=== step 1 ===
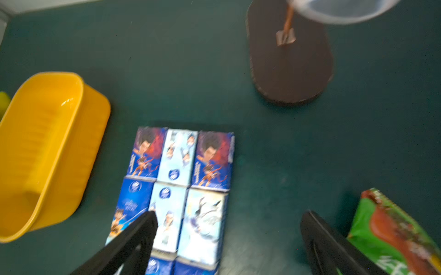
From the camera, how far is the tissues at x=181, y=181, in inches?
about 8.9 in
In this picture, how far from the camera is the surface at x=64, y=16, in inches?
about 18.0 in
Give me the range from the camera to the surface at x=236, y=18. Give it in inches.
about 12.8 in
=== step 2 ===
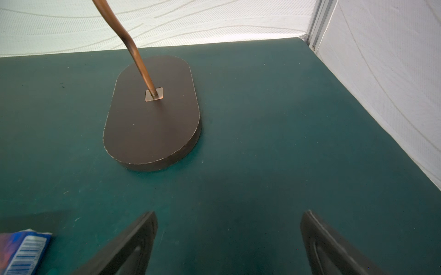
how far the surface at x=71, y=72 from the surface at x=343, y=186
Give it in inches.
about 19.6 in
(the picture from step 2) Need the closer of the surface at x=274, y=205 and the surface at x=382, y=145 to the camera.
the surface at x=274, y=205
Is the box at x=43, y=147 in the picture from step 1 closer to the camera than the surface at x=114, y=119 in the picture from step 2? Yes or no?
no
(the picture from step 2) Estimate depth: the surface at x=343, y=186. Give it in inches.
about 7.0 in
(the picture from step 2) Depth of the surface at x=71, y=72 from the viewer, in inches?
about 12.3 in
